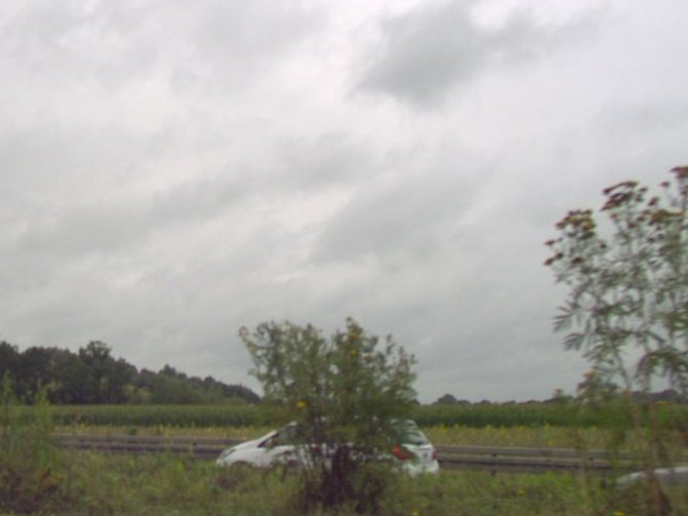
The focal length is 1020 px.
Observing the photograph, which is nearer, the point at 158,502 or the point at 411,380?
the point at 411,380

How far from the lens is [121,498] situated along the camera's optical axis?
17.3 ft

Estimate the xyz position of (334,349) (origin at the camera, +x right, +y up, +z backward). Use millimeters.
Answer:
(-52, -408, -4804)

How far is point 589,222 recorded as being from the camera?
4.02 metres

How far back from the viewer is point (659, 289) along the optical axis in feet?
12.9

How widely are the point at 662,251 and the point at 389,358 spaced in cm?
126

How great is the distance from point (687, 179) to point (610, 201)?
1.00 ft

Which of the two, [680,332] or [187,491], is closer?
[680,332]

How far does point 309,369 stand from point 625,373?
4.31 feet

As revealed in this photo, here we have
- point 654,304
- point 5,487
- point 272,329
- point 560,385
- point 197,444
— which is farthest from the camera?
point 5,487

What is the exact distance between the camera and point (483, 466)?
17237mm

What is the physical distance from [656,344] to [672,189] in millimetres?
513

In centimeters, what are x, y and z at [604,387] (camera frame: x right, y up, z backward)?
(101, -52, -445)

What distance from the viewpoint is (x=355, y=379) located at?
15.7 ft

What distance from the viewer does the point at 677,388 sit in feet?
12.4

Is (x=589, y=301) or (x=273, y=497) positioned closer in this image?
(x=589, y=301)

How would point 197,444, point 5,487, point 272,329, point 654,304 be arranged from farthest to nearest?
1. point 5,487
2. point 197,444
3. point 272,329
4. point 654,304

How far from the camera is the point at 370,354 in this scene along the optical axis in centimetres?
478

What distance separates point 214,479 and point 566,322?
8.05 ft

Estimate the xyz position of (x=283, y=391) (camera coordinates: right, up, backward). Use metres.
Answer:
(-0.29, -0.61, -4.91)

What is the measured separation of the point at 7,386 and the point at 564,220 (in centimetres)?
279

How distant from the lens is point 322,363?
15.7 ft

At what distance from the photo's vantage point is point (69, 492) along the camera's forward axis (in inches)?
198
